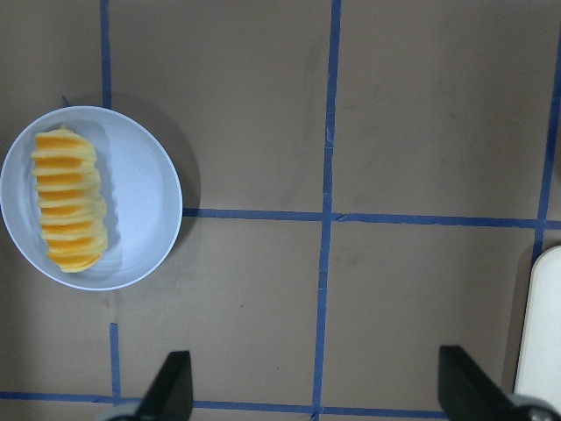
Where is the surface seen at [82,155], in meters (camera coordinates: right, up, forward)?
(-0.208, 0.059, 0.426)

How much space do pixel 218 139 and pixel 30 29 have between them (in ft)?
0.756

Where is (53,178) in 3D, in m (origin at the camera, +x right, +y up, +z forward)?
(-0.235, 0.034, 0.417)

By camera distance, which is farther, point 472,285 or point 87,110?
point 472,285

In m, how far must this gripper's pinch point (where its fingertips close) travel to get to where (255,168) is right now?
0.307

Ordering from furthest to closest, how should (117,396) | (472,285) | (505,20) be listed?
(117,396)
(472,285)
(505,20)

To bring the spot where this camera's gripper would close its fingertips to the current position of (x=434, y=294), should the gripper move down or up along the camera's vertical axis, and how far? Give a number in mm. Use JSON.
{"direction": "down", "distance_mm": 36}

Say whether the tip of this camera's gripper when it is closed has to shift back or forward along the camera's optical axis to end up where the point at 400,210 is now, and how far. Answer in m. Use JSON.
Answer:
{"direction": "forward", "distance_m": 0.288}

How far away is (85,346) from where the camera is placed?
0.485m

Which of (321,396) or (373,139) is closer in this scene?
(373,139)

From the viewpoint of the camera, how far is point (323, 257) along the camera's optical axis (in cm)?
45.9

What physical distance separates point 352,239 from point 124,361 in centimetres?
30.8

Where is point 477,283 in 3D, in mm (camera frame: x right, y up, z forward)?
(221, -81, 460)

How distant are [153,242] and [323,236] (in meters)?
0.191

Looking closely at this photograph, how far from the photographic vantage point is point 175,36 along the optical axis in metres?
0.425

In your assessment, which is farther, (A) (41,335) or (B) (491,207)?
(A) (41,335)

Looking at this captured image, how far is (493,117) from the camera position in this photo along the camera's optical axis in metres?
0.429

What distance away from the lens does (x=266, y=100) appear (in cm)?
43.3

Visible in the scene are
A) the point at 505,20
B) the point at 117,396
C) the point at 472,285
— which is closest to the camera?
the point at 505,20

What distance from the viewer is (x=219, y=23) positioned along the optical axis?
1.381 feet

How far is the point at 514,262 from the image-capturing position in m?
0.454

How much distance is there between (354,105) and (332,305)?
22.4 centimetres

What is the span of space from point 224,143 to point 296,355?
10.22 inches

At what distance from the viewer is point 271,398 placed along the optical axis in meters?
0.491

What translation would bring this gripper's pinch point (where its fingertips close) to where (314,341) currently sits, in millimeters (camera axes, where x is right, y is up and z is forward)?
(26, -94, 316)

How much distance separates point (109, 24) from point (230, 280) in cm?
30.5

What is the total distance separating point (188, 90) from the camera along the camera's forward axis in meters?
0.435
